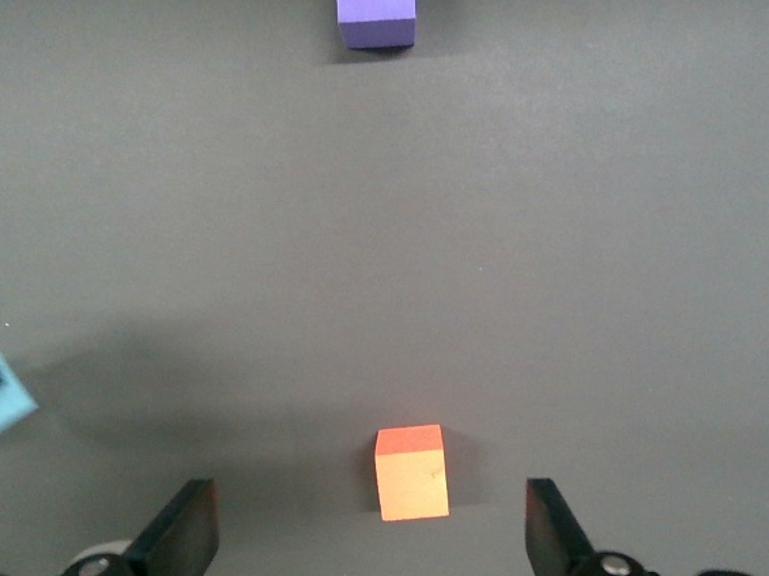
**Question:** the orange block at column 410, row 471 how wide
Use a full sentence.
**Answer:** The span of the orange block at column 410, row 471 from edge to edge is 6.1 centimeters.

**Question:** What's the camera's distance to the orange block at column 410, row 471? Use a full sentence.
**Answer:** Measured from the camera, the orange block at column 410, row 471 is 46.5 centimeters away.

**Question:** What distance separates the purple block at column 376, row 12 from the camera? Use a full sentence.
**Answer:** From the lens, the purple block at column 376, row 12 is about 41.1 centimeters away.

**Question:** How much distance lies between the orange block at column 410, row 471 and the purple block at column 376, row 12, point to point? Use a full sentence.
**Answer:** The orange block at column 410, row 471 and the purple block at column 376, row 12 are 38.1 centimeters apart.

